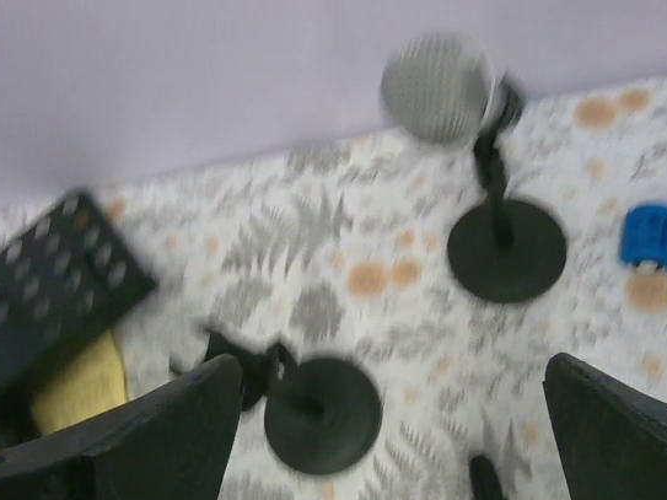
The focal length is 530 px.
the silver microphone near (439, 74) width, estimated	5.1 cm
